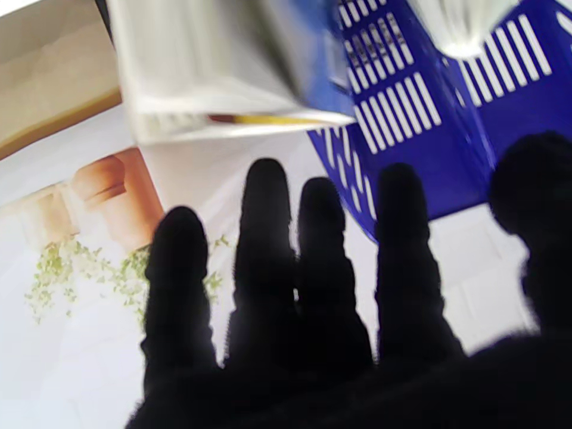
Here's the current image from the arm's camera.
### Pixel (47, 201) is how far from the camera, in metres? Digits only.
0.375

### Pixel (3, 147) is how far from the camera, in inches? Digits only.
14.0

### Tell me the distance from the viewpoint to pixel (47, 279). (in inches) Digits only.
15.0

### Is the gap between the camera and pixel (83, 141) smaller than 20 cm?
no

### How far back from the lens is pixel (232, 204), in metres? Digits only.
0.380

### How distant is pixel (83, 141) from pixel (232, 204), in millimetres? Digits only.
188

